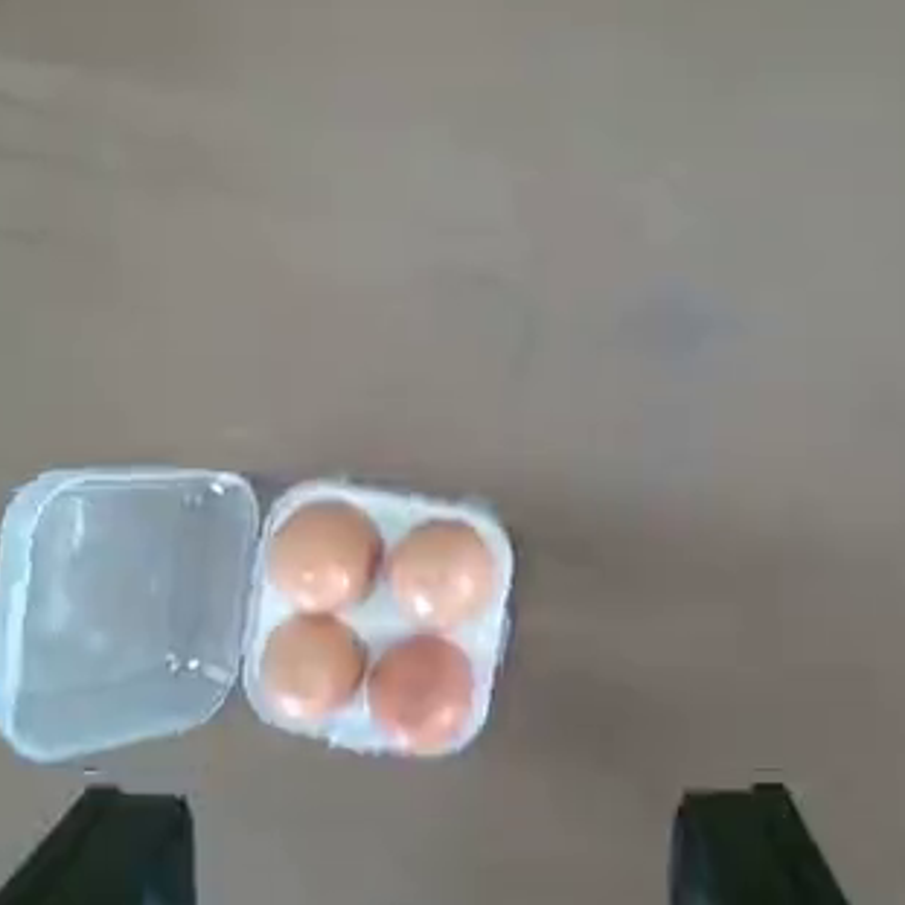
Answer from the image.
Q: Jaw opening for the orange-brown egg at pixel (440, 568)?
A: 1.6 in.
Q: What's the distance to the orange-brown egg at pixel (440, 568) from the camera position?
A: 17.3 in.
